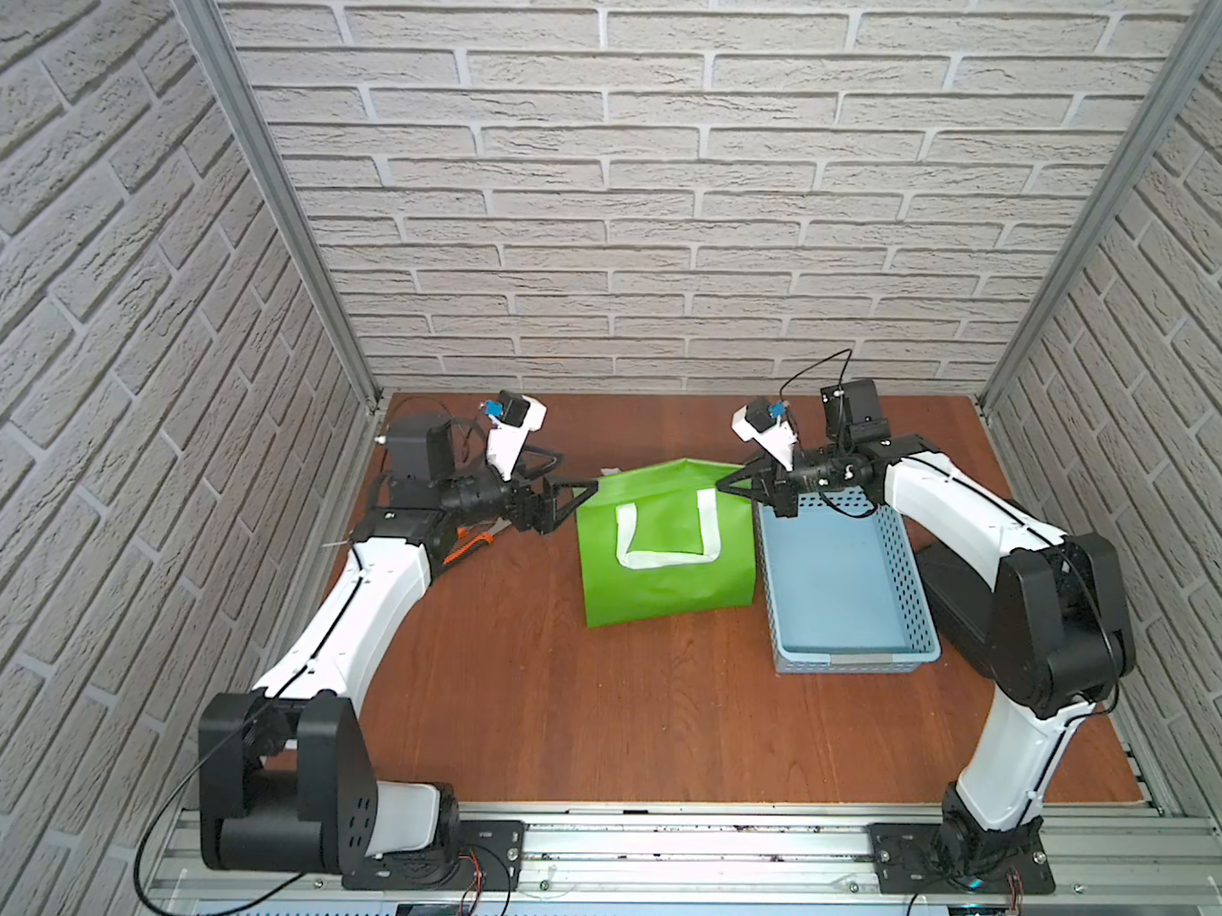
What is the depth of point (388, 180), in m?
0.947
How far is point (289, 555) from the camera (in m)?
1.011
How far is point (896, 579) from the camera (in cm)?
95.7
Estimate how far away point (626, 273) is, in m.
1.064
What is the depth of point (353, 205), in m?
0.972
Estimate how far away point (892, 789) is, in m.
0.812
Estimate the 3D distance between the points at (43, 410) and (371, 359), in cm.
64.5
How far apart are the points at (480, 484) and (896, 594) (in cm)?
62.0
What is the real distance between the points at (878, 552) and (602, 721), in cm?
49.0
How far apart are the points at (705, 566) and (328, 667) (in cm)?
51.3
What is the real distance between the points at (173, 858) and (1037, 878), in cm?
100.3
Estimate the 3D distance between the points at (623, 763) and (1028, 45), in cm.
103.1
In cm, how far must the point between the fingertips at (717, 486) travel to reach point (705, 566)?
11.0
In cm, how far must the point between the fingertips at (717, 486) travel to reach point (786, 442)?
11.8
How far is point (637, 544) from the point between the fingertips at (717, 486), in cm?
12.9
